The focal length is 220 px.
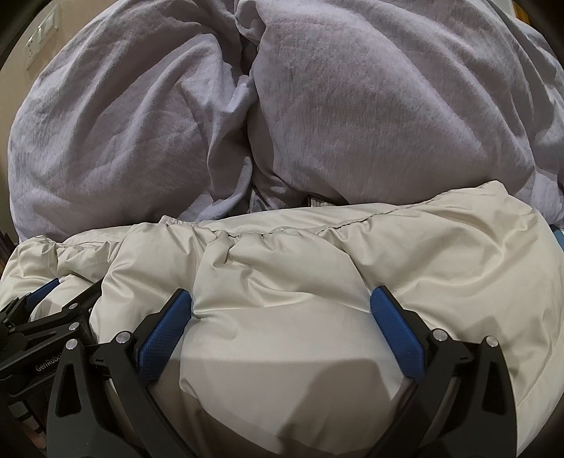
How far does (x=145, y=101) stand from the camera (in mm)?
123

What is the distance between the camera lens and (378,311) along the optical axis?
0.305 ft

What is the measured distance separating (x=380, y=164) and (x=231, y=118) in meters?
0.110

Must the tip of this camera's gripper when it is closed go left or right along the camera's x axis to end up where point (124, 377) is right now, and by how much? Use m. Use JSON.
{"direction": "left", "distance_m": 0.049}

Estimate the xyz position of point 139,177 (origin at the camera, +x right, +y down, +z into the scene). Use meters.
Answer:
(-0.121, -0.044, 0.152)

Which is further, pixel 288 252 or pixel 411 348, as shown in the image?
pixel 288 252

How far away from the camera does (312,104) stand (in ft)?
0.393

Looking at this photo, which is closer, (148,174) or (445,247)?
(445,247)

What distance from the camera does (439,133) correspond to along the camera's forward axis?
9.5 cm

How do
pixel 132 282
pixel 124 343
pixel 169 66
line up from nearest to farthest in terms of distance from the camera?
pixel 124 343 < pixel 132 282 < pixel 169 66

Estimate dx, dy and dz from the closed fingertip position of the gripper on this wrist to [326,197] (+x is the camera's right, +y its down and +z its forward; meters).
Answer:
(0.035, -0.062, 0.042)

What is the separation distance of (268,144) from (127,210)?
146 millimetres

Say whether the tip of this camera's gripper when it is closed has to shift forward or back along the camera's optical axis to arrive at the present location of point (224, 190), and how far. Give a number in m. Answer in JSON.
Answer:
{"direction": "forward", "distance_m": 0.052}

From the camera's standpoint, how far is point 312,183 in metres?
0.169

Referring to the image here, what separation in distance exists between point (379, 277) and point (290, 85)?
12.9cm

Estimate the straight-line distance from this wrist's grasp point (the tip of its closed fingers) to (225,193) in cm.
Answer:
9.9

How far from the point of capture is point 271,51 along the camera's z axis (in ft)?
0.368

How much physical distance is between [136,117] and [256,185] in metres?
0.121

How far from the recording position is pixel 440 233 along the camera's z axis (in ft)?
0.319

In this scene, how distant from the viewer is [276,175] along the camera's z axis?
0.583 feet

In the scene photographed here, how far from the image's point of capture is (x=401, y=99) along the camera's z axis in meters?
0.093

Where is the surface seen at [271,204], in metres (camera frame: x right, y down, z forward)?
(-0.009, -0.021, 0.188)

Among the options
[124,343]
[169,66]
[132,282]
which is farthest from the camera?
[169,66]

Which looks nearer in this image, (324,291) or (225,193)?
(324,291)

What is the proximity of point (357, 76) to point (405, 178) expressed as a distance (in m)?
0.073

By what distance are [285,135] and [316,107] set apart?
0.121ft

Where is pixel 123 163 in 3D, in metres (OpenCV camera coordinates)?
(-0.131, -0.054, 0.138)
